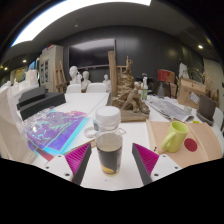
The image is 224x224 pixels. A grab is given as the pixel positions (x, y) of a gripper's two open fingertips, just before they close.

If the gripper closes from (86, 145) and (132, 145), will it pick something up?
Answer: No

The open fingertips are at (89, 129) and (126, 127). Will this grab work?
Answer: Yes

